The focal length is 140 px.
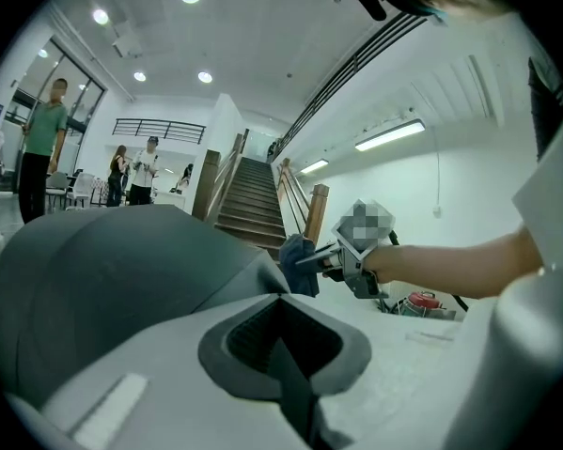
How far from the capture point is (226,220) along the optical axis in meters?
2.196

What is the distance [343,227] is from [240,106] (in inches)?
270.25

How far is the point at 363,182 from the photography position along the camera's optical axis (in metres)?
2.660

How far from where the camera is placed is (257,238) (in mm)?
2143

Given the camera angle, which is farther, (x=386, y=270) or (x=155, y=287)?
(x=386, y=270)

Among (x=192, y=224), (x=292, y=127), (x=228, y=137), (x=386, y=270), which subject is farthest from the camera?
(x=292, y=127)

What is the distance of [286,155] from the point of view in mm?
3658

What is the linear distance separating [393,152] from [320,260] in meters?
2.922

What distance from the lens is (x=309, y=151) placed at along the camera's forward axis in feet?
10.612

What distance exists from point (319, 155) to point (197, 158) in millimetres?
3060

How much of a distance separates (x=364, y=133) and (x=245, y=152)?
4.823 meters

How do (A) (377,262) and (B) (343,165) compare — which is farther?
(B) (343,165)

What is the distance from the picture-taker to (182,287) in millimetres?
137

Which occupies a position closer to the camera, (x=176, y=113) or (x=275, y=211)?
(x=275, y=211)

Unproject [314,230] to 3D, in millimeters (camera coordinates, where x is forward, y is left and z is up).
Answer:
(1827, -430, -74)

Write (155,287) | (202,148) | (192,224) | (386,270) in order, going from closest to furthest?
(155,287), (386,270), (192,224), (202,148)

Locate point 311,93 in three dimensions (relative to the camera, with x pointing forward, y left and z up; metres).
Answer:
(4.160, -1.170, 4.979)

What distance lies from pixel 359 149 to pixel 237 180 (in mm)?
2787

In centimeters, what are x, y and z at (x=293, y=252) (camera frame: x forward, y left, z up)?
(30.7, -2.7, -6.0)

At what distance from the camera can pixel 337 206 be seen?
336.0 cm

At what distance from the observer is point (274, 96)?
4.429 m

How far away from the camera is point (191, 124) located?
427.6 centimetres

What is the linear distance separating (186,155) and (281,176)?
3957 millimetres
